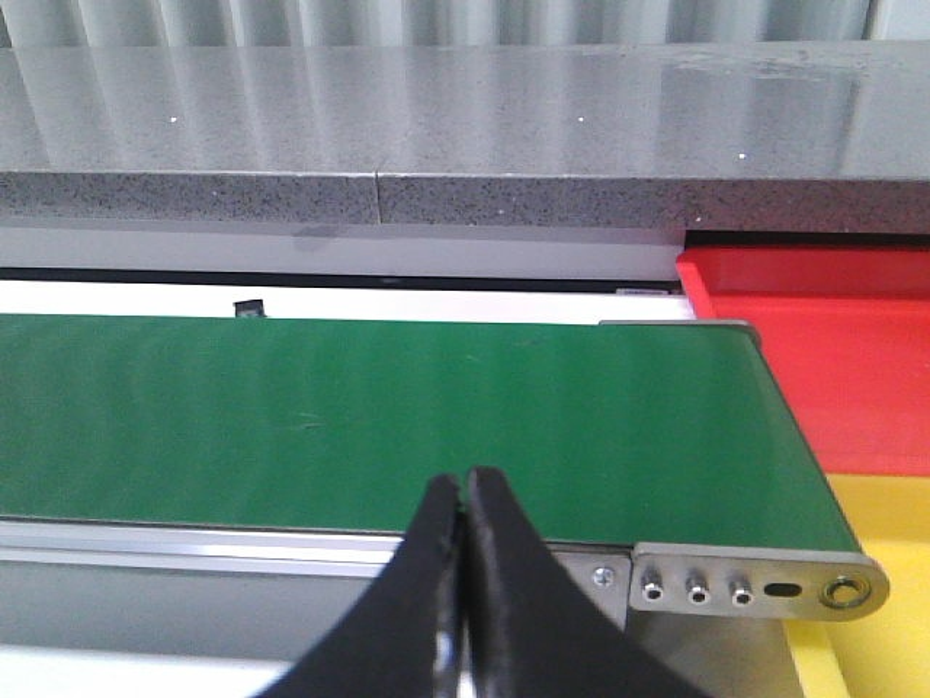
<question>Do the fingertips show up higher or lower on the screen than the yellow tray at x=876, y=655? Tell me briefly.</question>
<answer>The fingertips are higher in the photo.</answer>
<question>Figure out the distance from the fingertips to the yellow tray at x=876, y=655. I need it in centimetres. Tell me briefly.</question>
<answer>approx 24.1cm</answer>
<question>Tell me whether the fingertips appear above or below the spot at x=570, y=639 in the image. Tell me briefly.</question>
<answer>In the image, the fingertips are above the spot at x=570, y=639.</answer>
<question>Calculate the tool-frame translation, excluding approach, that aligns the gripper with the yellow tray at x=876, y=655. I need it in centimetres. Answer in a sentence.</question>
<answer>You'd move 15.6cm to the right and 14.2cm down.</answer>
